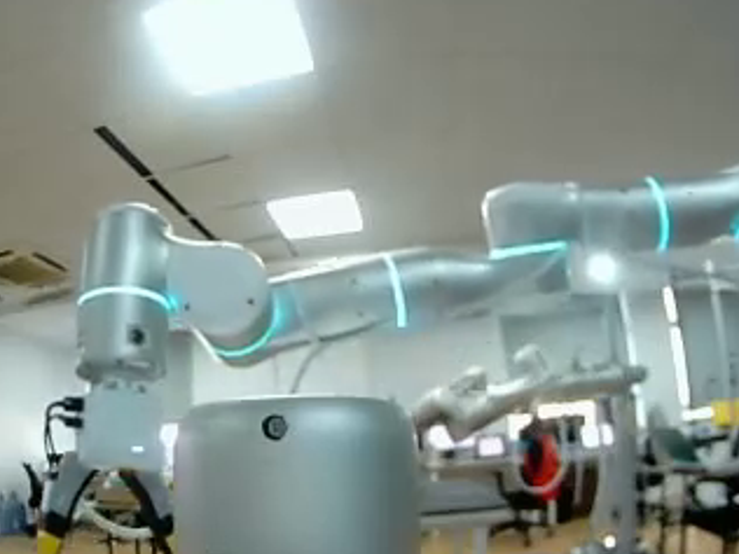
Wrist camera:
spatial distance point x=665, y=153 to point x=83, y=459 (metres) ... 3.62
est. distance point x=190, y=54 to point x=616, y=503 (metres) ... 2.74
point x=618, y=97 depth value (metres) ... 2.45
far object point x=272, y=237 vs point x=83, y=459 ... point x=272, y=237
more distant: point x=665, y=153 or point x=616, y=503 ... point x=665, y=153
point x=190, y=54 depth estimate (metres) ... 1.88
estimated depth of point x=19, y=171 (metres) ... 2.42
